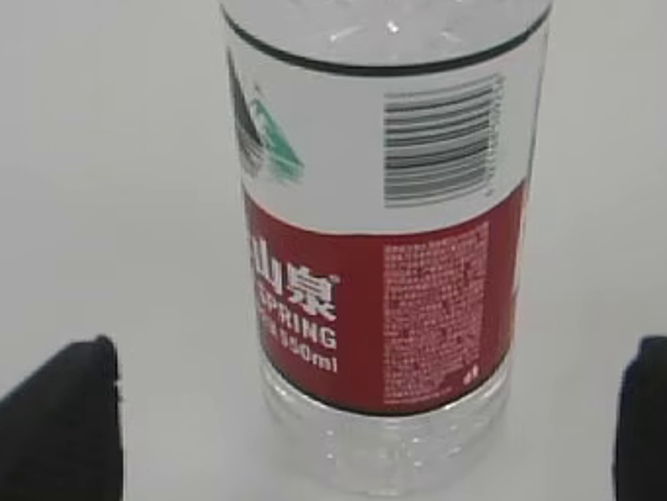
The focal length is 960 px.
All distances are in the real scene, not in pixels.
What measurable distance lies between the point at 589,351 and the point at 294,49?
0.159m

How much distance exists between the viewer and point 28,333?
29.1 cm

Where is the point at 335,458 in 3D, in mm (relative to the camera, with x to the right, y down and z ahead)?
(1, 49, 234)

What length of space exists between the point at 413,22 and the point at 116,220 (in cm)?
20.0

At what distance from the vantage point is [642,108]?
362 millimetres

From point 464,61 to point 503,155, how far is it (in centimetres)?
2.5

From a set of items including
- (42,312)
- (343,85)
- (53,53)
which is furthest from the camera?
(53,53)

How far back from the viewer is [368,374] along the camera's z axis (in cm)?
20.6

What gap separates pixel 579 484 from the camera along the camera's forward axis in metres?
0.246

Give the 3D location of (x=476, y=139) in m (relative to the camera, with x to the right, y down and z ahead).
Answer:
(0.025, -0.019, 0.164)

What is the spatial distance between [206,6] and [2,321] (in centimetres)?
19.0

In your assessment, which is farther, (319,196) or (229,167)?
(229,167)

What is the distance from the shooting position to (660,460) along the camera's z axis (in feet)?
0.344

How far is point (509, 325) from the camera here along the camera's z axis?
0.712 ft

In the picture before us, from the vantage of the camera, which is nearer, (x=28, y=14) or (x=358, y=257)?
(x=358, y=257)

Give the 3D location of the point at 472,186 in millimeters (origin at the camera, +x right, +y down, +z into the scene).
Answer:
(25, -11, 171)

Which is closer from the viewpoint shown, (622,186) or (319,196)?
(319,196)

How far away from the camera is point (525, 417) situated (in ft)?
0.857

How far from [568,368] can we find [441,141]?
13.1cm

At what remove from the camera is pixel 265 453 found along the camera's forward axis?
257mm

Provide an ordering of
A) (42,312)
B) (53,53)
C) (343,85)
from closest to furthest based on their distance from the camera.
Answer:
(343,85) < (42,312) < (53,53)

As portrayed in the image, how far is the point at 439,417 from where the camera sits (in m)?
0.220

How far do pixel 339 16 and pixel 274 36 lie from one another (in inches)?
0.48
